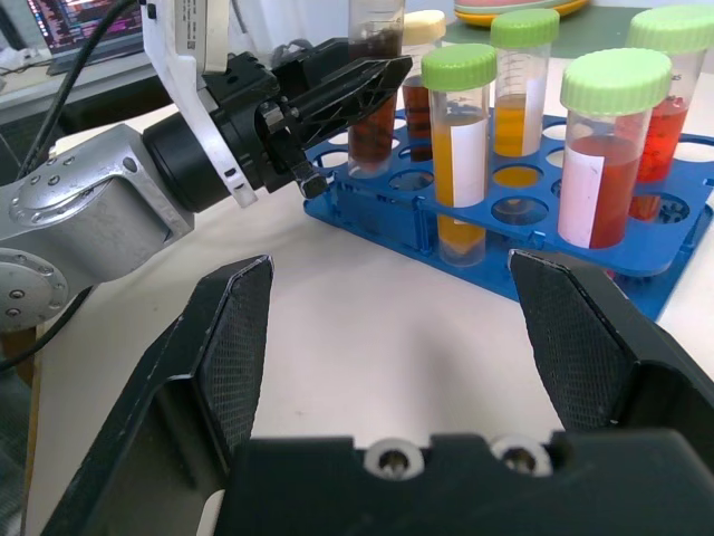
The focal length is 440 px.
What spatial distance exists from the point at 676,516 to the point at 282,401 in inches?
6.99

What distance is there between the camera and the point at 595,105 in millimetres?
148

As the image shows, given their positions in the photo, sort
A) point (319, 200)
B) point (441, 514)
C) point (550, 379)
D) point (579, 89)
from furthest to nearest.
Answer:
1. point (319, 200)
2. point (579, 89)
3. point (550, 379)
4. point (441, 514)

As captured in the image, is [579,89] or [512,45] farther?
[512,45]

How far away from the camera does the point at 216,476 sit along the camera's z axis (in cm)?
7.0

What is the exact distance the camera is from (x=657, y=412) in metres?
0.06

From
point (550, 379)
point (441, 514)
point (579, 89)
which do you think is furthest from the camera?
point (579, 89)

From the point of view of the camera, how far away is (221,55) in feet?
0.63

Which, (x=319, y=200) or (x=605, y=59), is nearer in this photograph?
(x=605, y=59)

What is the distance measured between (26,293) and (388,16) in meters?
0.22

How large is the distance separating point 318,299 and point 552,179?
0.475 feet

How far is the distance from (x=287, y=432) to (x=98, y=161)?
0.481ft

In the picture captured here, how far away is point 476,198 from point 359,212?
0.09 metres

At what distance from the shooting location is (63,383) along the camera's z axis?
0.24 meters

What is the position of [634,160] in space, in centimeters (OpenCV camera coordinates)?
(10.5, -4.0, 16.3)

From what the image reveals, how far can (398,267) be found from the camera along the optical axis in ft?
0.87

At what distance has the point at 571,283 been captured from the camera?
0.252ft

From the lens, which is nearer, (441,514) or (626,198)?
(441,514)

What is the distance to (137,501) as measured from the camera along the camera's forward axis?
0.184 ft

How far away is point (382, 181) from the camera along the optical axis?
264 millimetres

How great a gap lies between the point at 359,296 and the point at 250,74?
0.13 metres

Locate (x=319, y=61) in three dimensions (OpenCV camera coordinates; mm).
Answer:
(-18, -111, 238)

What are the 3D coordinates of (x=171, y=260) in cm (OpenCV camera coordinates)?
(-13.1, -0.5, 31.7)
